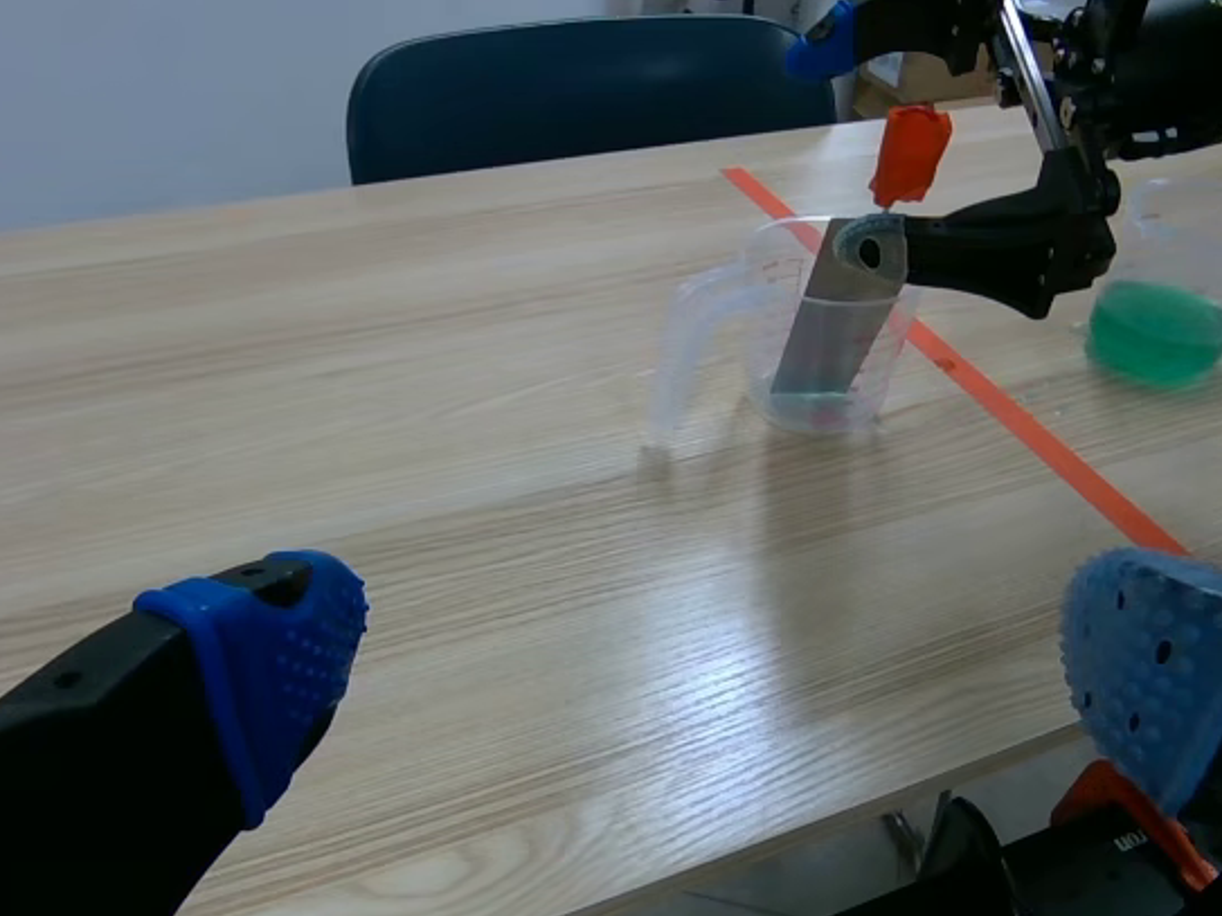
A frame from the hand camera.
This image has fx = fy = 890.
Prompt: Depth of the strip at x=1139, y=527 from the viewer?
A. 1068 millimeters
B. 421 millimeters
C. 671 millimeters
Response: B

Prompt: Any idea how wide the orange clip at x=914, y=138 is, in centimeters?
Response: 2.1 centimeters.

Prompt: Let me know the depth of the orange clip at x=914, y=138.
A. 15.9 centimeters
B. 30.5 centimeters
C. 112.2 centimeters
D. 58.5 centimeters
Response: B

